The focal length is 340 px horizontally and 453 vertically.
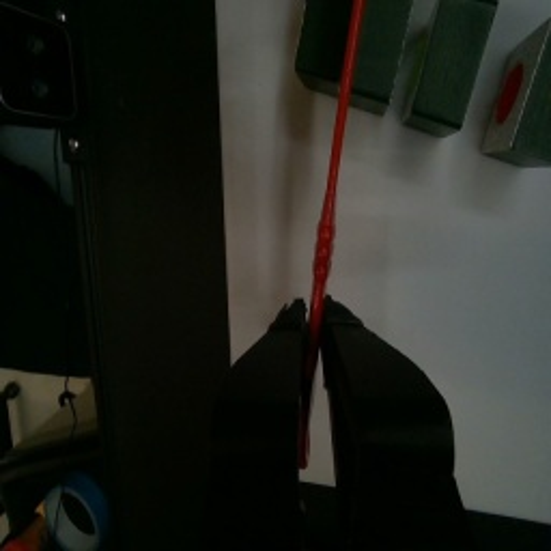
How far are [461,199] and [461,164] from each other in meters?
0.013

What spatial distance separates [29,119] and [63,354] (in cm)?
25.9

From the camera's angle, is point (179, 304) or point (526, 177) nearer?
point (526, 177)

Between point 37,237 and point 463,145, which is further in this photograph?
point 37,237

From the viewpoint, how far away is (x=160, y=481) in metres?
0.250

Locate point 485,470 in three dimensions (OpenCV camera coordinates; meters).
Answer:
(0.119, 0.083, 0.192)

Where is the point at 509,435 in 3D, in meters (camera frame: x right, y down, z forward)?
(0.129, 0.066, 0.186)

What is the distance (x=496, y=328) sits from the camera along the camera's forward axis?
0.178 meters

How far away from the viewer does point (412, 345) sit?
18.9 centimetres

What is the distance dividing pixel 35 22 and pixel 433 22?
21.0cm

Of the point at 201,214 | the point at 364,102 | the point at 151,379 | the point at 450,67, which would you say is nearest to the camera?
the point at 450,67

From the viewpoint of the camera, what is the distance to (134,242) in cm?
22.0

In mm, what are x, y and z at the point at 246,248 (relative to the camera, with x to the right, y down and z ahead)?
(-19, -13, 202)

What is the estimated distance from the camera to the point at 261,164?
0.191 metres

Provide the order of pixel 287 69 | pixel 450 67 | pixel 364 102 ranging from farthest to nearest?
pixel 287 69 > pixel 364 102 > pixel 450 67

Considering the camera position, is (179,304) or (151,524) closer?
(179,304)

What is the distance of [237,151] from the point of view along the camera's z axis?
0.193 m

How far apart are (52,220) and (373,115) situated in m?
0.350

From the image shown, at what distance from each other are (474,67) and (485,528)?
19.2 cm

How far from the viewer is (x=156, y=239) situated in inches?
8.51

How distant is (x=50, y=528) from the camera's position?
1.602ft

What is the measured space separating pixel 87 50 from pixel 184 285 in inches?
4.84

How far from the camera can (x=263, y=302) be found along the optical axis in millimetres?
205
